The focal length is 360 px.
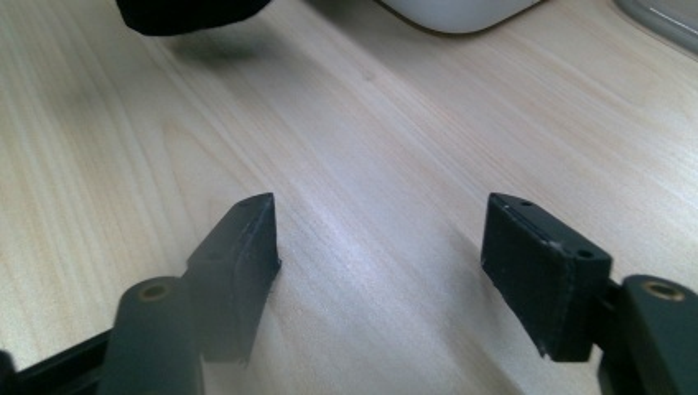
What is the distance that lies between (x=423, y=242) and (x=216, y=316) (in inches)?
2.56

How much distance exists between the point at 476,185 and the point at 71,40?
0.182m

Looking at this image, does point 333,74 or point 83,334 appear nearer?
point 83,334

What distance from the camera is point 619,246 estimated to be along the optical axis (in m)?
0.112

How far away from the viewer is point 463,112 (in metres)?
0.140

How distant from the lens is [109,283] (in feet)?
0.337

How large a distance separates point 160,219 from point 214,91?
5.8 cm

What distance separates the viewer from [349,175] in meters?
0.123

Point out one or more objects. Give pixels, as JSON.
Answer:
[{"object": "fabric", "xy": [188, 15]}]

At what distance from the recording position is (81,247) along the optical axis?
0.355 feet

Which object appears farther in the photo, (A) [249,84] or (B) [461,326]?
(A) [249,84]

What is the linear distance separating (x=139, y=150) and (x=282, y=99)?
55 millimetres

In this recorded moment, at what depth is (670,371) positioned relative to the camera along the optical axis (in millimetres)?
44

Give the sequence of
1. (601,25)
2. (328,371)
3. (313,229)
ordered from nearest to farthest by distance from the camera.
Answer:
(328,371)
(313,229)
(601,25)

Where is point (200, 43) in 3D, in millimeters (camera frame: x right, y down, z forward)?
(-66, -68, 157)

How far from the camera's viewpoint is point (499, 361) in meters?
0.093

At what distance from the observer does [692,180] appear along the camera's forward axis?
126mm

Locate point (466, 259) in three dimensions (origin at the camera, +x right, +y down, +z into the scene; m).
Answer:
(0.036, 0.019, 0.108)
